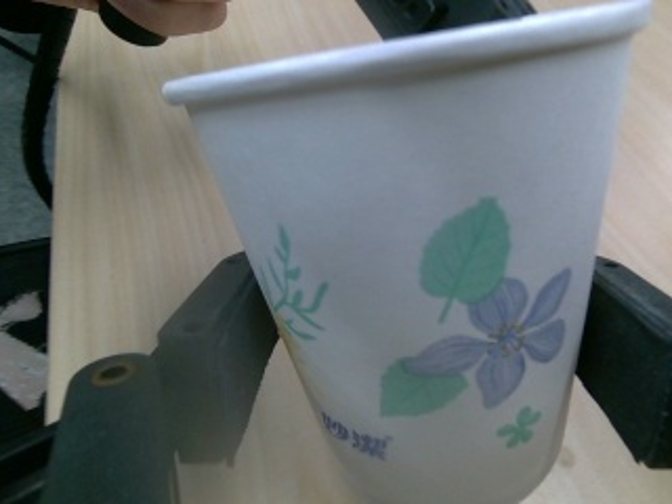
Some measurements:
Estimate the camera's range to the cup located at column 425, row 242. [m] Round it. 0.05 metres
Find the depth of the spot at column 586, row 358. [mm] 84 millimetres
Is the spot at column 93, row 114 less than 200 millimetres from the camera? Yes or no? no
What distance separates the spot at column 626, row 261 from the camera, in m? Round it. 0.18 metres
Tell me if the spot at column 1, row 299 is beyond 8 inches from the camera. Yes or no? yes
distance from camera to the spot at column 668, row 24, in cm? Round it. 30 centimetres
